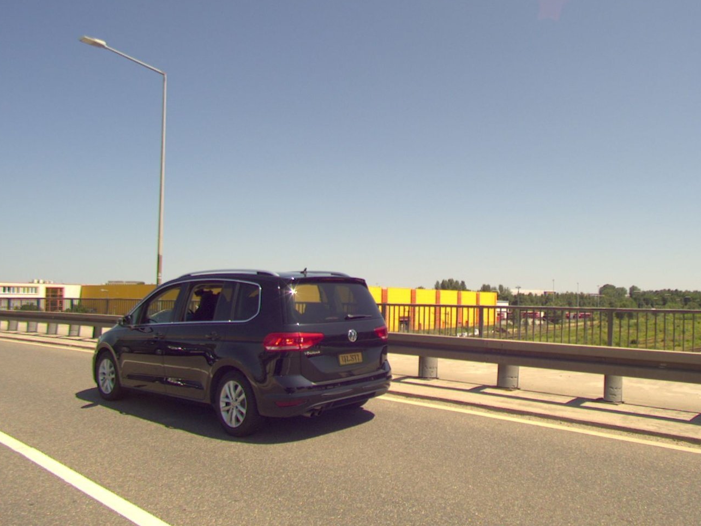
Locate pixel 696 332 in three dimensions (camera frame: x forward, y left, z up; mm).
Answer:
(7559, -5106, -995)

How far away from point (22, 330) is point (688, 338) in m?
20.8

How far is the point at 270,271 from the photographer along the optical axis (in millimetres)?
5510

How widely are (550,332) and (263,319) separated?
5526mm

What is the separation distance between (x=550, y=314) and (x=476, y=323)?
1553mm

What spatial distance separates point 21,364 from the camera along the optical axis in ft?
37.3

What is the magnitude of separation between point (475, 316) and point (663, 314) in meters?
3.41

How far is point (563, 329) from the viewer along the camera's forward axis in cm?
905

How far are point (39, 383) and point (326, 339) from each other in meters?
6.57

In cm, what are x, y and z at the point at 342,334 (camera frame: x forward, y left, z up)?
(466, 6, -59)

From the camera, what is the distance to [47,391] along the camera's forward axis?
835 centimetres

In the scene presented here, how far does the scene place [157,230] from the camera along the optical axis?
61.8 feet

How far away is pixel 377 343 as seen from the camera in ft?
15.7

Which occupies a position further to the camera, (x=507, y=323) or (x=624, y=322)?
(x=507, y=323)

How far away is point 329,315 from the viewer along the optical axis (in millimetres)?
4771

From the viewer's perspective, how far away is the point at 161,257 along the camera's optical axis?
18.9 m

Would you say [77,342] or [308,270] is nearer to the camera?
[308,270]

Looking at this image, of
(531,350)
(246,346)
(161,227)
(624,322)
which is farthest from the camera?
(161,227)

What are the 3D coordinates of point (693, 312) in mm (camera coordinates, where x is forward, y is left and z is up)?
(7629, -5099, -722)

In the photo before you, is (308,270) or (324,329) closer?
(324,329)

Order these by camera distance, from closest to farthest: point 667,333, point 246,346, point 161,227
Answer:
1. point 246,346
2. point 667,333
3. point 161,227

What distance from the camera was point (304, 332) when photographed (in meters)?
4.84

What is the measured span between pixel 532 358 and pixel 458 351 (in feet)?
3.18
